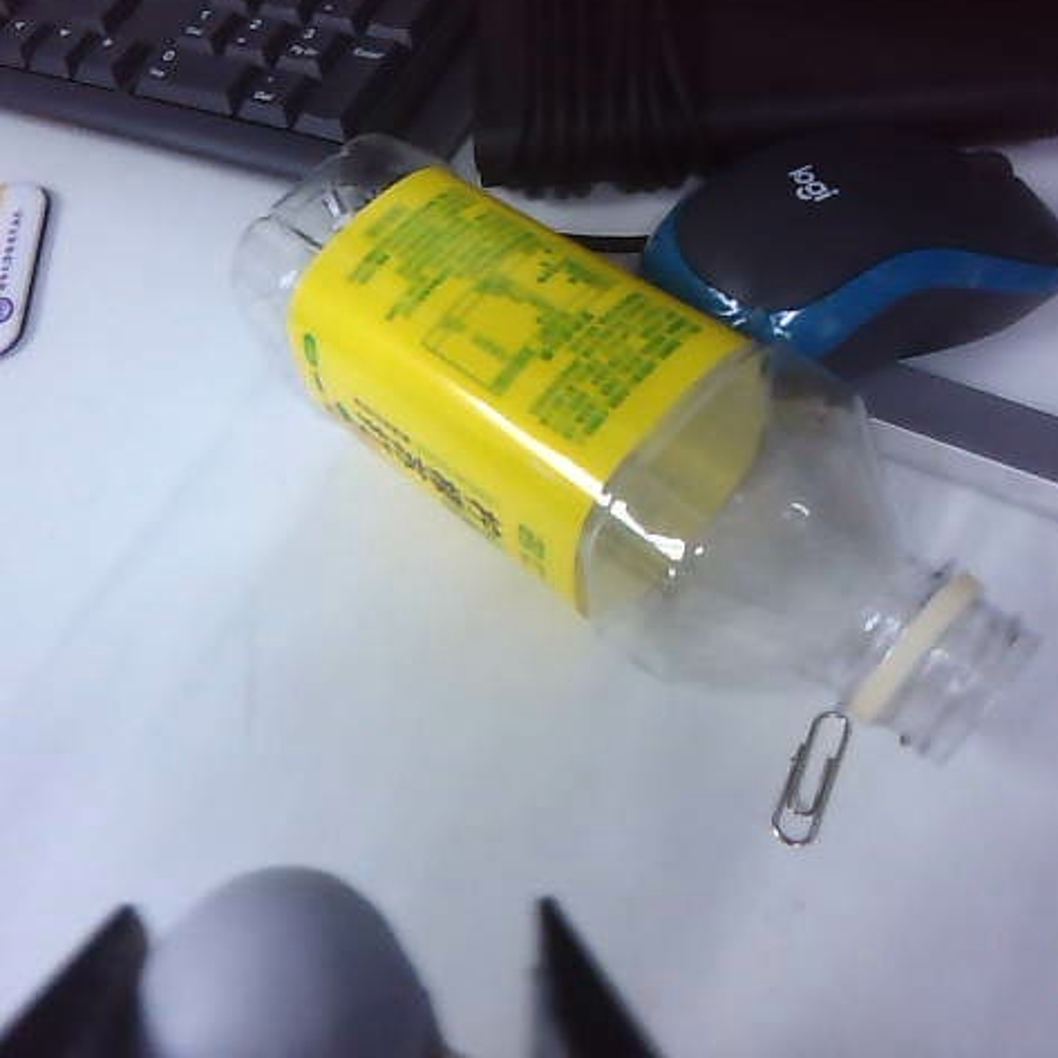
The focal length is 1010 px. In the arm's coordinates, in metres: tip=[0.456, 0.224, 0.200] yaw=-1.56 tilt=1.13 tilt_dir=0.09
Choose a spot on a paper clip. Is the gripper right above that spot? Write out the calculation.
Paper clip: at (790, 813)
Going straight down, the gripper lands at: (499, 1047)
Error right in the image ≈ 0.058 m
Error up in the image ≈ 0.040 m
Image right, in the arm's axes = (cos(yaw), sin(yaw)) = (cos(-1.56), sin(-1.56)) = (0.011, -1.000)
Image up, in the arm's axes = (-sin(yaw), cos(yaw)) = (1.000, 0.011)
Move = error right × image right + error up × image up = 0.058 × (0.011, -1.000) + 0.040 × (1.000, 0.011) = (0.041, -0.058) m
New position = tip + move = (0.456, 0.224) + (0.041, -0.058) = (0.497, 0.166) m
Length of the move = √(0.041² + (-0.058)²) = 0.071 m
Lined up (within 0.02 m)? 0.071 ≥ 0.02, so no
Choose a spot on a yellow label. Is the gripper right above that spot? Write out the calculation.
Yellow label: at (497, 359)
Going straight down, the gripper lands at: (499, 1047)
Error right in the image ≈ 0.009 m
Error up in the image ≈ 0.110 m
Image right, in the arm's axes = (cos(yaw), sin(yaw)) = (cos(-1.56), sin(-1.56)) = (0.011, -1.000)
Image up, in the arm's axes = (-sin(yaw), cos(yaw)) = (1.000, 0.011)
Move = error right × image right + error up × image up = 0.009 × (0.011, -1.000) + 0.110 × (1.000, 0.011) = (0.110, -0.008) m
New position = tip + move = (0.456, 0.224) + (0.110, -0.008) = (0.566, 0.216) m
Length of the move = √(0.110² + (-0.008)²) = 0.110 m
Lined up (within 0.02 m)? 0.110 ≥ 0.02, so no
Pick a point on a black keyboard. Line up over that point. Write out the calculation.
Black keyboard: at (258, 74)
Going straight down, the gripper lands at: (499, 1047)
Error right in the image ≈ -0.062 m
Error up in the image ≈ 0.245 m
Image right, in the arm's axes = (cos(yaw), sin(yaw)) = (cos(-1.56), sin(-1.56)) = (0.011, -1.000)
Image up, in the arm's axes = (-sin(yaw), cos(yaw)) = (1.000, 0.011)
Move = error right × image right + error up × image up = -0.062 × (0.011, -1.000) + 0.245 × (1.000, 0.011) = (0.244, 0.065) m
New position = tip + move = (0.456, 0.224) + (0.244, 0.065) = (0.700, 0.289) m
Length of the move = √(0.244² + 0.065²) = 0.253 m
Lined up already (within 0.02 m)? 0.253 ≥ 0.02, so no
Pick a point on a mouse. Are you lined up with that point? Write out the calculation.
Mouse: at (855, 247)
Going straight down, the gripper lands at: (499, 1047)
Error right in the image ≈ 0.081 m
Error up in the image ≈ 0.141 m
Image right, in the arm's axes = (cos(yaw), sin(yaw)) = (cos(-1.56), sin(-1.56)) = (0.011, -1.000)
Image up, in the arm's axes = (-sin(yaw), cos(yaw)) = (1.000, 0.011)
Move = error right × image right + error up × image up = 0.081 × (0.011, -1.000) + 0.141 × (1.000, 0.011) = (0.142, -0.079) m
New position = tip + move = (0.456, 0.224) + (0.142, -0.079) = (0.598, 0.145) m
Length of the move = √(0.142² + (-0.079)²) = 0.162 m
Lined up (within 0.02 m)? 0.162 ≥ 0.02, so no
